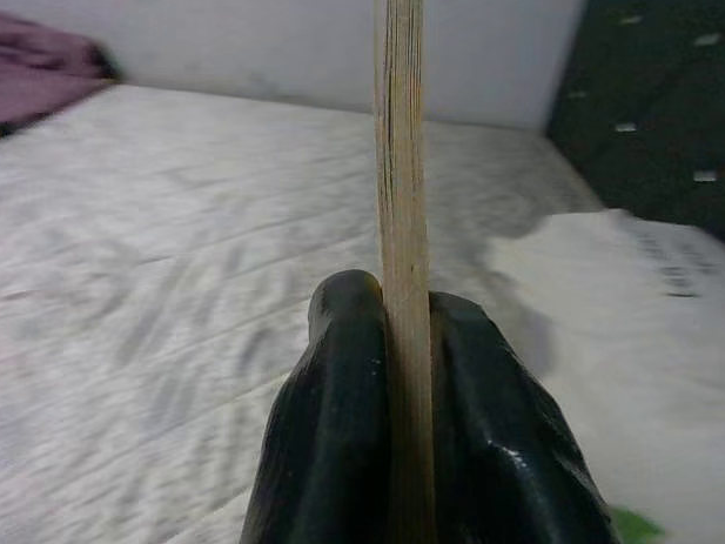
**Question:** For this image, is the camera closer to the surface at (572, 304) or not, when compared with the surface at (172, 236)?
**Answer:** Yes

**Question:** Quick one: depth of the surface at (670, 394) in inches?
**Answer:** 16.6 in

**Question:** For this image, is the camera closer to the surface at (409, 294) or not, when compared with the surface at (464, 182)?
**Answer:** Yes

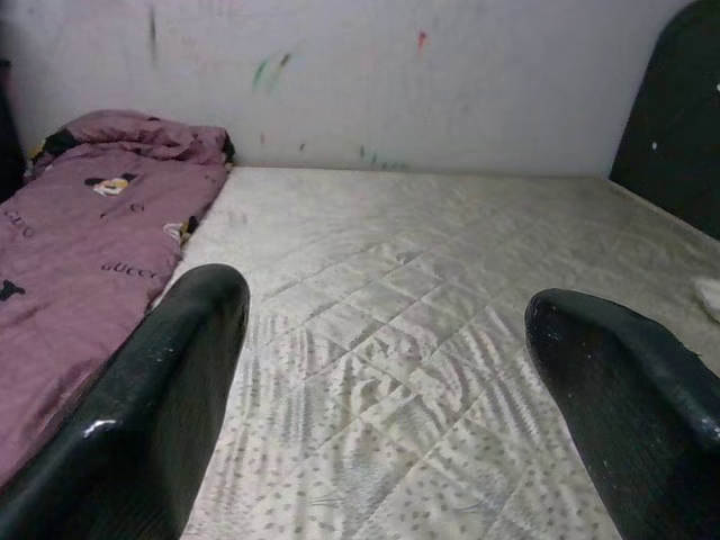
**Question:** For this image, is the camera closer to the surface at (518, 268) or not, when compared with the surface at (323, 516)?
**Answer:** No

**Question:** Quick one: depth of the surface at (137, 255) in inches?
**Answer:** 32.9 in

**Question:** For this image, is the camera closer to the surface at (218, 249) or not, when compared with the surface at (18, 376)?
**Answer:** No

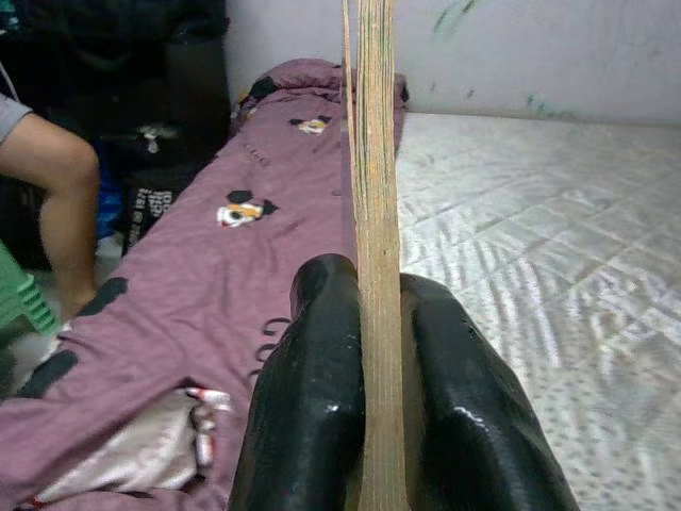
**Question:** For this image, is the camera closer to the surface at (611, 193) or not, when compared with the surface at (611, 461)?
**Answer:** No

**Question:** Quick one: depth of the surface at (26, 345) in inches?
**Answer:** 42.4 in

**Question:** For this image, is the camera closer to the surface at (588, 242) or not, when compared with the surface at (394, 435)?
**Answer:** No

